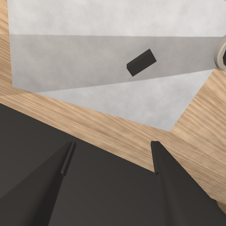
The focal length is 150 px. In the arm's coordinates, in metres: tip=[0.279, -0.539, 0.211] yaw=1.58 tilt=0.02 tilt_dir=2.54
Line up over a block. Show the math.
Block: at (141, 62)
Spot straight below the gripper: (122, 42)
Offset right in the image ≈ 0.042 m
Offset up in the image ≈ -0.035 m
Image right, in the arm's axes = (cos(yaw), sin(yaw)) = (cos(1.58), sin(1.58)) = (-0.009, 1.000)
Image up, in the arm's axes = (-sin(yaw), cos(yaw)) = (-1.000, -0.009)
Move = offset right * image right + offset up * image up = 0.042 * (-0.009, 1.000) + (-0.035) * (-1.000, -0.009) = (0.035, 0.042) m
New position = tip + move = (0.279, -0.539) + (0.035, 0.042) = (0.314, -0.497) m
Length of the move = sqrt(0.035^2 + 0.042^2) = 0.055 m
Lined up before the move (within 0.02 m)? 0.055 >= 0.02, so no
